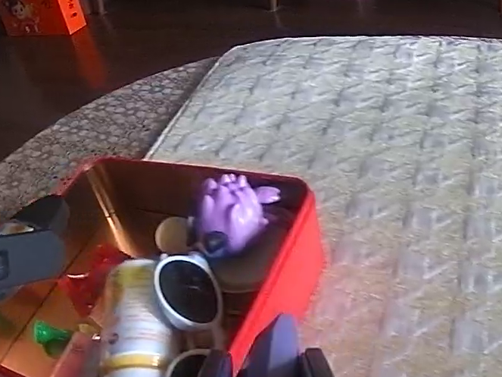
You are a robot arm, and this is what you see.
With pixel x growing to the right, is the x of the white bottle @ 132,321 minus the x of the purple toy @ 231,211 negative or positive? negative
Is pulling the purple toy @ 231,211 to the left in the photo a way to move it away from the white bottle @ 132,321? no
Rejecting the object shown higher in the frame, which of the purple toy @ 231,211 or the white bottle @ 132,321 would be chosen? the white bottle
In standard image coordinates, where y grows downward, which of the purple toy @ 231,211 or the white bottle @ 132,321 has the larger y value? the white bottle
